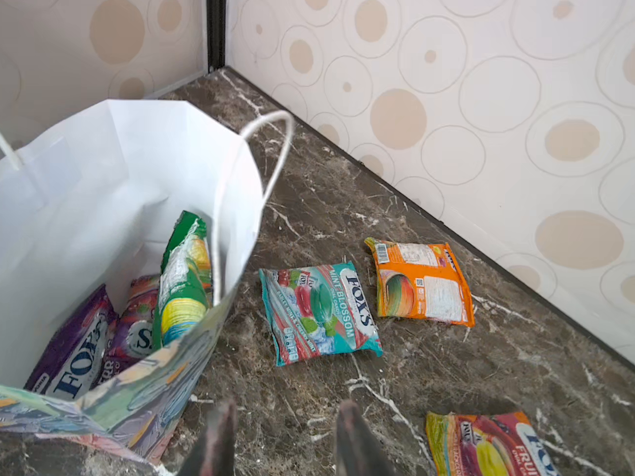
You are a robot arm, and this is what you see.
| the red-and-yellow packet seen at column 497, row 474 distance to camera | 14.3 in |
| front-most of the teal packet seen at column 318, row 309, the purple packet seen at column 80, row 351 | the purple packet |
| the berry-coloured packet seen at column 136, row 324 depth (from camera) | 13.8 in |
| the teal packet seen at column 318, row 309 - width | 5.6 in |
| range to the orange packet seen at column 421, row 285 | 19.6 in |
